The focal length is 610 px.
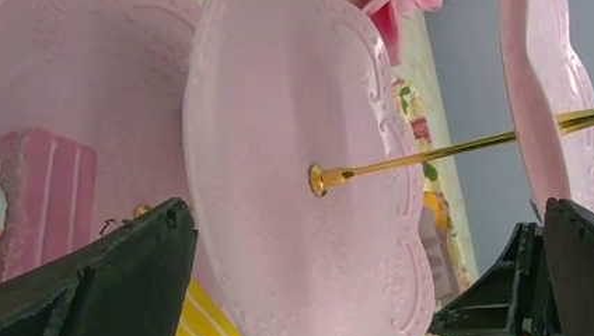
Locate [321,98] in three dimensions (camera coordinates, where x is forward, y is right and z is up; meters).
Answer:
(0.286, 0.012, 0.033)

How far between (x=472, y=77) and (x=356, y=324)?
0.698m

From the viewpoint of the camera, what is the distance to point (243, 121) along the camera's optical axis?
0.730 ft

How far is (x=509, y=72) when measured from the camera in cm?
16.2

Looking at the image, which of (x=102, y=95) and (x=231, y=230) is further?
(x=102, y=95)

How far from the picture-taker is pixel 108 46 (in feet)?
1.048

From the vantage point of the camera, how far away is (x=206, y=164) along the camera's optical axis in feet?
0.611

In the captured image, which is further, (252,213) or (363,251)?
(363,251)

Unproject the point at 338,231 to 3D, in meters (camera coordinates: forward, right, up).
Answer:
(0.272, 0.019, -0.028)

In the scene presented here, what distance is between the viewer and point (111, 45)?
32.2cm

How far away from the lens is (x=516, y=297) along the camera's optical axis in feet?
1.529

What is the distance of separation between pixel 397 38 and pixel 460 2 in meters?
0.353

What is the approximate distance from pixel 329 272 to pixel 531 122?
12.3cm

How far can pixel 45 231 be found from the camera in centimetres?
23.6

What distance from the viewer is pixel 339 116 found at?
29.7 cm

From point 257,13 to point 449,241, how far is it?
0.468 m

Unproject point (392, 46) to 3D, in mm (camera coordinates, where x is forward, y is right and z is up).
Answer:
(631, 103, 129)

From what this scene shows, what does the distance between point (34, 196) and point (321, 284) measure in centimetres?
11.4

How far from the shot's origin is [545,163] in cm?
16.4

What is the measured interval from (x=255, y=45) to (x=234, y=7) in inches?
0.87

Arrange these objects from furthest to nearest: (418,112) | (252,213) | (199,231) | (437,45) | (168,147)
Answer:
(437,45) → (418,112) → (168,147) → (252,213) → (199,231)

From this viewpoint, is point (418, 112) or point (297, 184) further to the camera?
point (418, 112)

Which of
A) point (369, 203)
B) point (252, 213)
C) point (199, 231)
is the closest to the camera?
point (199, 231)
